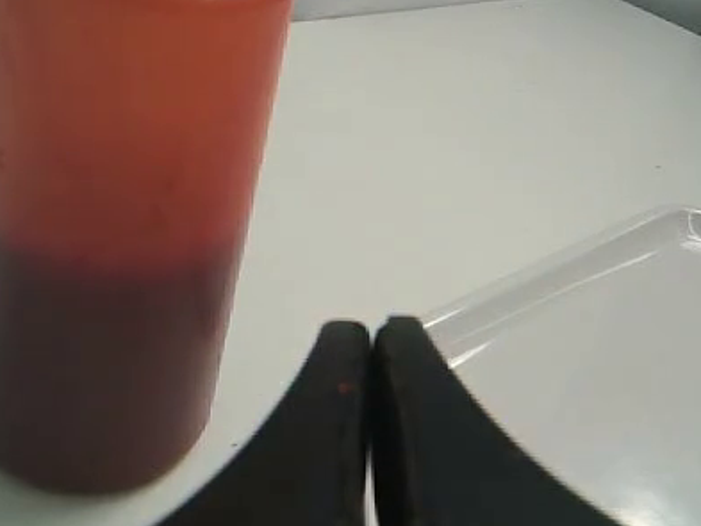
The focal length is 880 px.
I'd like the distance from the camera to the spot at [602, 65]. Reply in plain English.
The estimated depth of the spot at [602, 65] from the camera is 68.2 cm.

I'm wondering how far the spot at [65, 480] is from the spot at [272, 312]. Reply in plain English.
Going straight from the spot at [272, 312] to the spot at [65, 480] covers 11.8 cm.

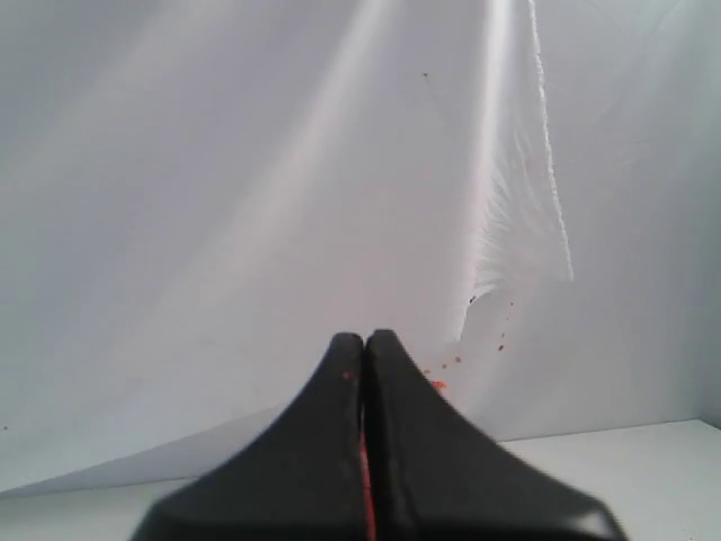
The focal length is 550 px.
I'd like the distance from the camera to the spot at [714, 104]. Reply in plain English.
The estimated depth of the spot at [714, 104] from the camera is 77.3 cm.

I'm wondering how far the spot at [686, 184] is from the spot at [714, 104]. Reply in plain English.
Going straight from the spot at [714, 104] to the spot at [686, 184] covers 11.4 cm.

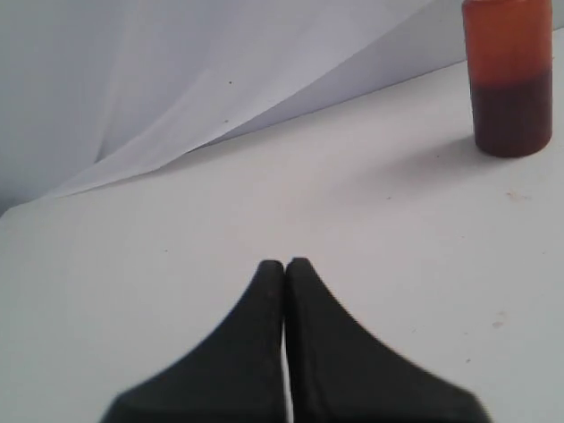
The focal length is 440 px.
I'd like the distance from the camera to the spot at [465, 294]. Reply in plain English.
The estimated depth of the spot at [465, 294] from the camera is 34.4 cm.

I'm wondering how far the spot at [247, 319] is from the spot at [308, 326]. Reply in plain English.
Going straight from the spot at [308, 326] to the spot at [247, 319] covers 1.2 cm.

